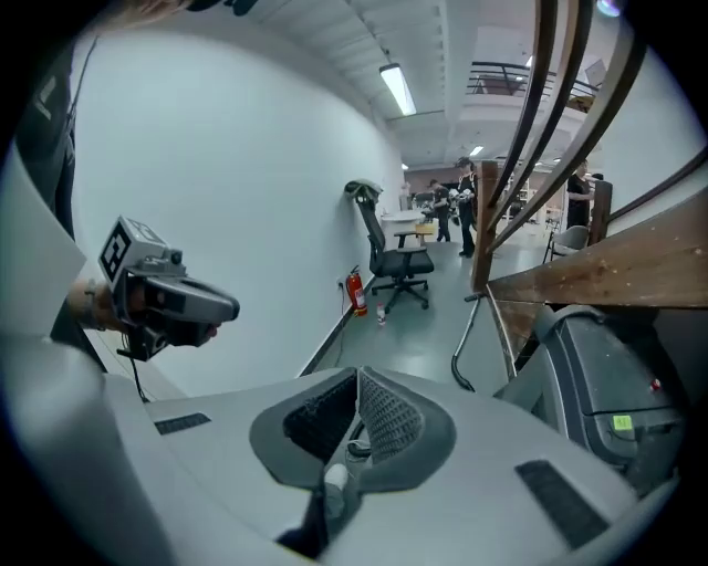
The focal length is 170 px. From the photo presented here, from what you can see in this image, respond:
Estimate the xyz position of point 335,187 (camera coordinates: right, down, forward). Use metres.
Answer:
(-0.196, -0.843, 1.311)

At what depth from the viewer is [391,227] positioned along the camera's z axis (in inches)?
80.49

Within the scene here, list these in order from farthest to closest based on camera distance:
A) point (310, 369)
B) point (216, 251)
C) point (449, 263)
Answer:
point (449, 263), point (310, 369), point (216, 251)

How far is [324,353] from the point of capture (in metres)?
1.29

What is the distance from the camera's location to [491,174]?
1.05 m

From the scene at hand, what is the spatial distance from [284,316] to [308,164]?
104.8 cm

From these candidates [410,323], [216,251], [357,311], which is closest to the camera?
[216,251]

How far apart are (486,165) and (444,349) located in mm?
1595

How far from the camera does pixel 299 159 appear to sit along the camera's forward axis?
36.37 inches

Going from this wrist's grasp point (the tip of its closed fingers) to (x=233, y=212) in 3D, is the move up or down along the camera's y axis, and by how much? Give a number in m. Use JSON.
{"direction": "up", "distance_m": 0.387}

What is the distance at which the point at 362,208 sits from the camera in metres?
1.34

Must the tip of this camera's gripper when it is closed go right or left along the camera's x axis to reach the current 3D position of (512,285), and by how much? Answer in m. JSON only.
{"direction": "right", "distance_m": 1.124}

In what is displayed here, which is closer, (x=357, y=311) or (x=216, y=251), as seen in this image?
(x=216, y=251)

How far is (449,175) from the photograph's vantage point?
195.99 inches

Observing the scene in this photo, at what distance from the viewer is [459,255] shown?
2.58 m

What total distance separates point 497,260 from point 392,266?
6.848 feet

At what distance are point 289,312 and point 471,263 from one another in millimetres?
2570

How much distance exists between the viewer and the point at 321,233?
120.6cm

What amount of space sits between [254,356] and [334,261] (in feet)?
2.99

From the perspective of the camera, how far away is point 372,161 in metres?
1.97

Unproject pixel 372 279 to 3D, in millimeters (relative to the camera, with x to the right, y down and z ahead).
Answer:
(175, -80, 2135)

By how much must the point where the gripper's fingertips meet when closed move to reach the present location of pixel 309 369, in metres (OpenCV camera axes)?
(-0.357, 0.570, 1.026)

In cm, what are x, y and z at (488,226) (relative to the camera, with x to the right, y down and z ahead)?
(118.0, -54.1, 125.4)

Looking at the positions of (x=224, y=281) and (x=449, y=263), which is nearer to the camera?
(x=224, y=281)

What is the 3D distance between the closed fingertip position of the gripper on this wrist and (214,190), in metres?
0.87

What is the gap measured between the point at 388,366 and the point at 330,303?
0.67 meters

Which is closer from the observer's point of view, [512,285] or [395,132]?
[512,285]
